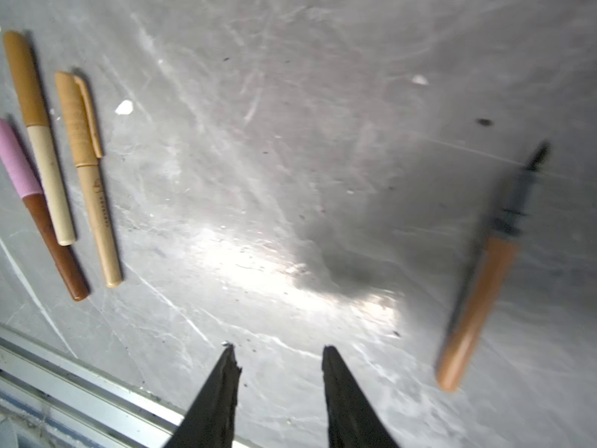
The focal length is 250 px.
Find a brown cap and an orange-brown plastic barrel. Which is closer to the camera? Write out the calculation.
Brown cap: pixel (20, 60), depth ~ 17.0 cm
Orange-brown plastic barrel: pixel (502, 248), depth ~ 11.9 cm
Comparison: 11.9 < 17.0
Answer: orange-brown plastic barrel
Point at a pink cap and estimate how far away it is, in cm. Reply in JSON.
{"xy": [0, 132], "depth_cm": 18.1}
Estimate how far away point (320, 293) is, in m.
0.150
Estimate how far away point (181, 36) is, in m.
0.150
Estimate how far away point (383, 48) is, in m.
0.126
